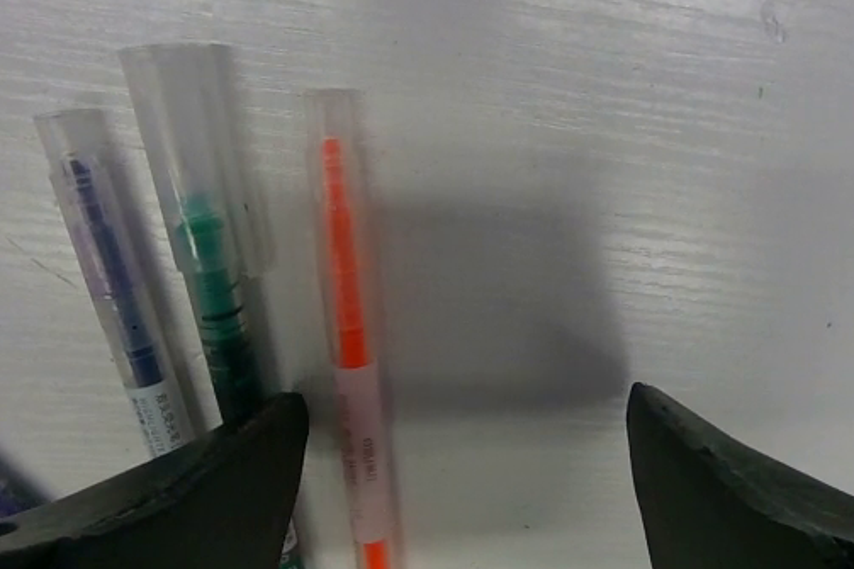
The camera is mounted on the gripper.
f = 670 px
nearest fingertip candidate the orange pen at (333,141) vs the green pen at (174,84): the orange pen
